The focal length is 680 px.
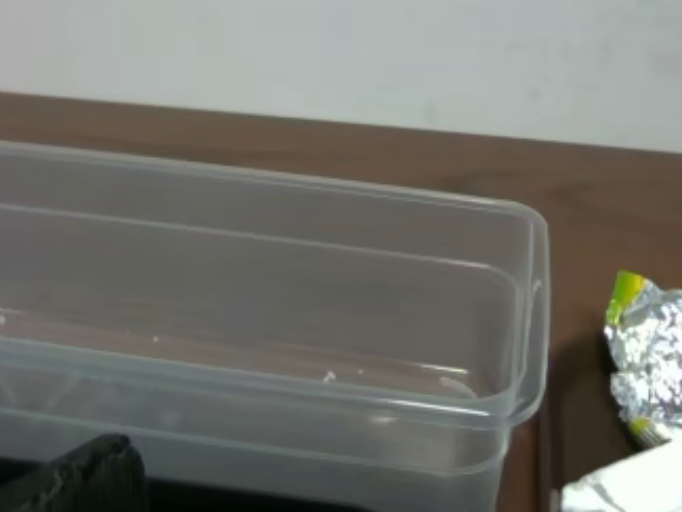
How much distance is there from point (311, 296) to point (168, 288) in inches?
3.04

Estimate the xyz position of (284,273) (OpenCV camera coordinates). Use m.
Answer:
(-0.027, 0.009, 0.355)

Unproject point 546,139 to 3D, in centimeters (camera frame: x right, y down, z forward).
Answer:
(18.1, -10.3, 58.0)

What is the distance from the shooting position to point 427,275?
330mm

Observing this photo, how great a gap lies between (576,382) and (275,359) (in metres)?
0.155

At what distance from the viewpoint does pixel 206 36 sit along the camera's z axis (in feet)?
1.965

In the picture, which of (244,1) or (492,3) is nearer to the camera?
(492,3)

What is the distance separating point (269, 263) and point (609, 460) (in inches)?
7.41

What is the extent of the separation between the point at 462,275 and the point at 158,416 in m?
0.149

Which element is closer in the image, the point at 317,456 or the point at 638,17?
the point at 317,456

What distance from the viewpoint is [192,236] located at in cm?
35.7

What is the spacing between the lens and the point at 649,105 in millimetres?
542

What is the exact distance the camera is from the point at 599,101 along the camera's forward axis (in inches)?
21.67

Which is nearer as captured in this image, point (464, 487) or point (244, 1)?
point (464, 487)

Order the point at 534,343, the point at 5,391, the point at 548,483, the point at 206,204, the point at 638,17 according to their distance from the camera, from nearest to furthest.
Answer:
the point at 534,343, the point at 5,391, the point at 548,483, the point at 206,204, the point at 638,17

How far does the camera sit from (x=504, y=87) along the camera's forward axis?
0.563 meters

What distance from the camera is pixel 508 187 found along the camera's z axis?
51.1cm

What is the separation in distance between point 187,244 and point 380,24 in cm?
29.0

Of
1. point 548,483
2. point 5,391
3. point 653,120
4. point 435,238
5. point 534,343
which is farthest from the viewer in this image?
point 653,120

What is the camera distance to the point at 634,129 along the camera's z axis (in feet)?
1.822

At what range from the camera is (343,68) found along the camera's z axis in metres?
0.585

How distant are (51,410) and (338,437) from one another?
0.330 ft

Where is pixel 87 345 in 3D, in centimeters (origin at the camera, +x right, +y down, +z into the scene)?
(-13.1, 4.7, 38.8)
